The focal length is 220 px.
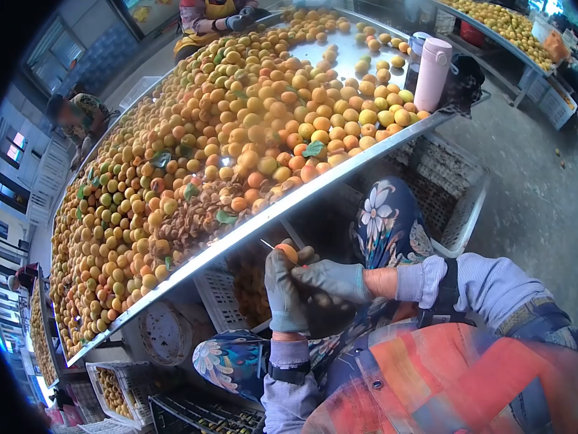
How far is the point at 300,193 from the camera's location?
418 mm

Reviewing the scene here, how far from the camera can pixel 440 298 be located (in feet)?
0.782

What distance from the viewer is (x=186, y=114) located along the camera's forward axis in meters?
0.562

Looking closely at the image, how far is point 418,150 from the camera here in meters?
0.699

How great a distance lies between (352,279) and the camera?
291mm

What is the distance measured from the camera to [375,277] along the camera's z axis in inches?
11.37

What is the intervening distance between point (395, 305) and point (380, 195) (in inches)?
8.12

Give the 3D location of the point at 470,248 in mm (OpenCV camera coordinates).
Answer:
(745, 128, 686)

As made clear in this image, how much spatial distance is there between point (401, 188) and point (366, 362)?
0.305m

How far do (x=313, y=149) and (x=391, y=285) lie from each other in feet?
1.011

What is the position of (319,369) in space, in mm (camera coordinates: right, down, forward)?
(52, 306, 366)

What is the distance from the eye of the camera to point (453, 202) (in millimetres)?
731

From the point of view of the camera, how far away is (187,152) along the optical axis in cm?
57.4

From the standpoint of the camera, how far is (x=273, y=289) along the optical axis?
1.066 feet

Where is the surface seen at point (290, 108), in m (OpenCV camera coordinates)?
(-0.004, -0.277, 0.522)

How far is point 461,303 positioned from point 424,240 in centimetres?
16.5
